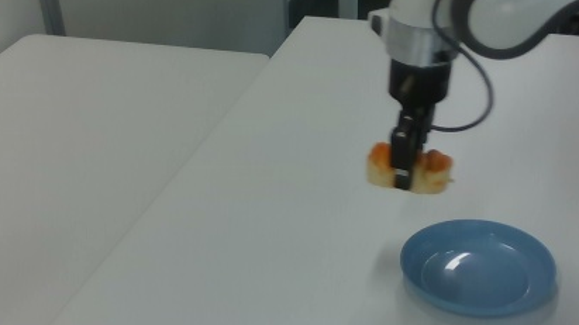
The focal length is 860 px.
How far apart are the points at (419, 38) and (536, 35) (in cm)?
15.3
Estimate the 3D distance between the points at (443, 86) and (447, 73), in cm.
1.6
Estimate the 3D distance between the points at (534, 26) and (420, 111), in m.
0.23
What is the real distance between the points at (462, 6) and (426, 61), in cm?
12.8
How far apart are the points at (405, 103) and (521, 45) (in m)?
0.20
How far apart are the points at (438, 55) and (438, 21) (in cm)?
4.2
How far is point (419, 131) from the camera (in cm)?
106.7
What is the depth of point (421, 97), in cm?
102.7
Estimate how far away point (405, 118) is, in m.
1.05
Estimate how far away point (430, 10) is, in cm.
95.5
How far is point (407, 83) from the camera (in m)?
1.02
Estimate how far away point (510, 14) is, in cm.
84.0
